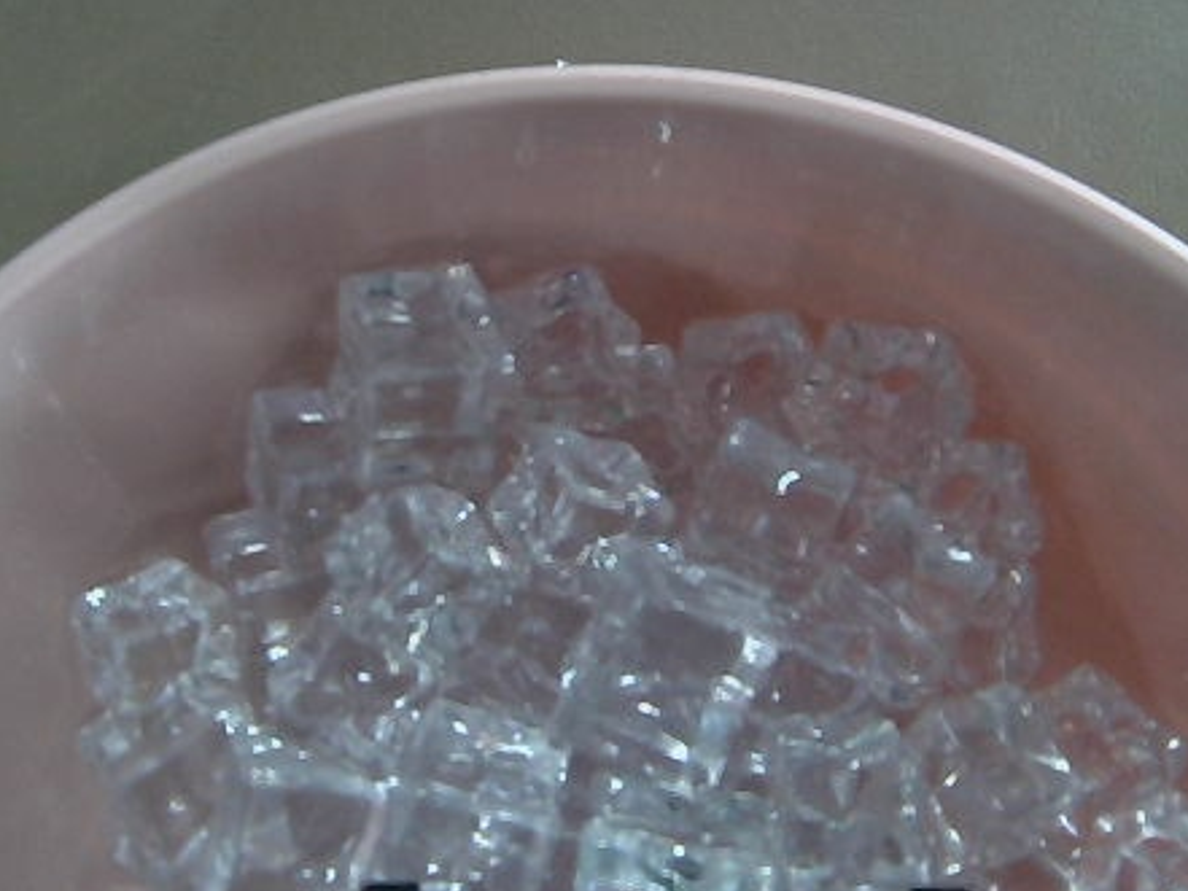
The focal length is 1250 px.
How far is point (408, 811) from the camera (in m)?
0.18
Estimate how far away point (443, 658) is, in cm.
18.1
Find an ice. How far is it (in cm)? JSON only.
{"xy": [575, 488], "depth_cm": 18.2}
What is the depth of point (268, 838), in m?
0.18
